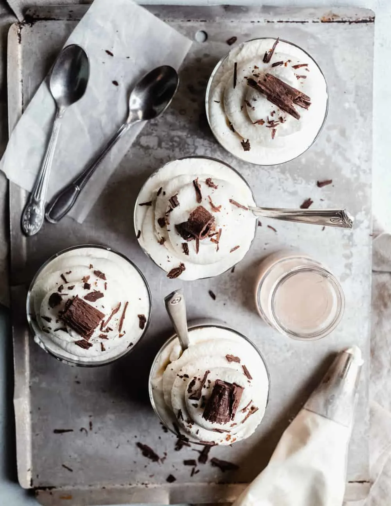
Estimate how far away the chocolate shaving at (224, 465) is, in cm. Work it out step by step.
Edges: (209, 461), (237, 469)
Real size across the view ≈ 2.4 cm
Size in the image = √((237 − 209)² + (469 − 461)²) = 29 px
Focal length ≈ 950 px
Distance = focal length × real size / size in the image = 950 × 2.4 / 29 = 78.6 cm
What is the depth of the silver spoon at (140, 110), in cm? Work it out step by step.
Edges: (174, 68), (50, 222)
Real size across the view ≈ 15.8 cm
Size in the image = √((174 − 50)² + (222 − 68)²) = 198 px
Distance = focal length × real size / size in the image = 950 × 15.8 / 198 = 75.8 cm
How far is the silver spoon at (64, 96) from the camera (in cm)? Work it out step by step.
Edges: (77, 45), (29, 236)
Real size across the view ≈ 15.7 cm
Size in the image = √((77 − 29)² + (236 − 45)²) = 197 px
Distance = focal length × real size / size in the image = 950 × 15.7 / 197 = 75.7 cm
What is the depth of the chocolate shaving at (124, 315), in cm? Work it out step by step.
Edges: (127, 301), (118, 332)
Real size across the view ≈ 2.4 cm
Size in the image = √((127 − 118)² + (332 − 301)²) = 32 px
Distance = focal length × real size / size in the image = 950 × 2.4 / 32 = 71.2 cm
